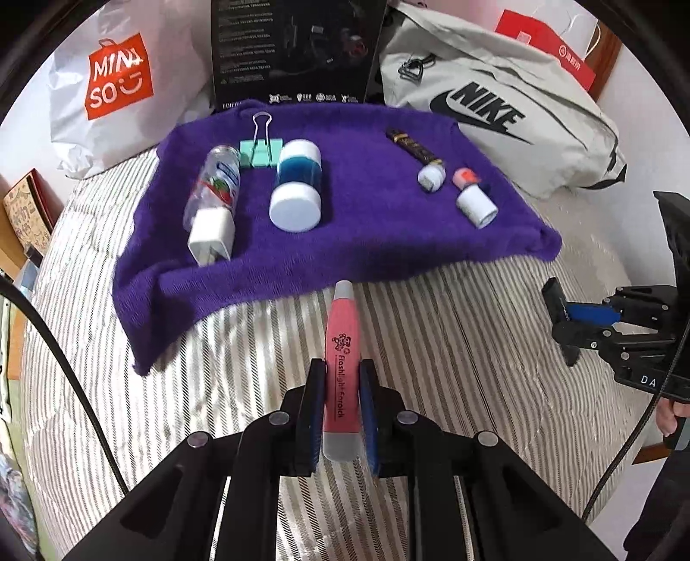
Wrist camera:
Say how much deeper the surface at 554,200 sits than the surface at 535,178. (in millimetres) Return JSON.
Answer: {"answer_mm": 42}
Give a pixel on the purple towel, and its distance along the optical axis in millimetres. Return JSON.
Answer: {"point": [366, 241], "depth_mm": 152}
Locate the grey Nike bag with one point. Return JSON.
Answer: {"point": [495, 113]}
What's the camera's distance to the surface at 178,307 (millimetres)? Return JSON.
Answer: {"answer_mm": 137}
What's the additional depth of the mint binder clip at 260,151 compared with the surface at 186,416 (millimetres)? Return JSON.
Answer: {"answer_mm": 84}
